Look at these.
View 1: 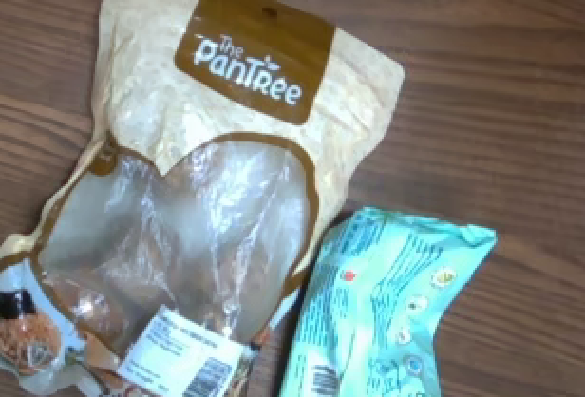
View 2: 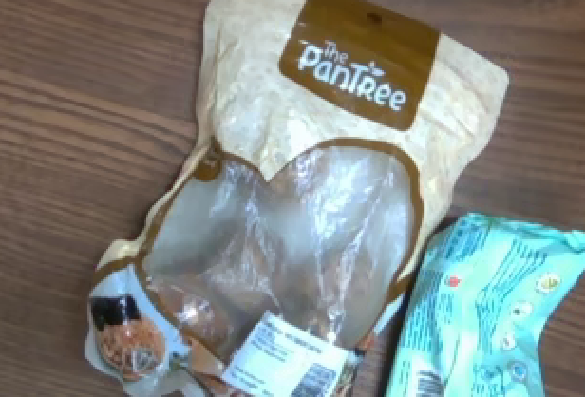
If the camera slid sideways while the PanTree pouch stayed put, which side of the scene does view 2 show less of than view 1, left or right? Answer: right
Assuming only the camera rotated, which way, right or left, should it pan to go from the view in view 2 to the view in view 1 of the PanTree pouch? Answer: right
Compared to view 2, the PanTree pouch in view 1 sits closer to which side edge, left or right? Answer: left
